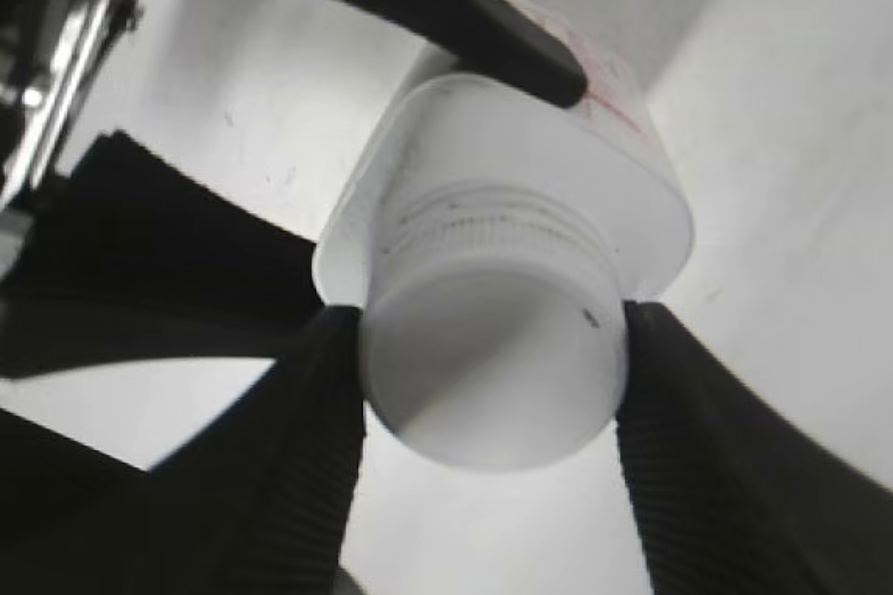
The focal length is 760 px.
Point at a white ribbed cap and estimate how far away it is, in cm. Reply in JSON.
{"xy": [491, 362], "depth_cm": 10.3}
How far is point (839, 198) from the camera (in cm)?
22.3
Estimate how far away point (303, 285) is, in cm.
14.5
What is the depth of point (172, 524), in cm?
6.6
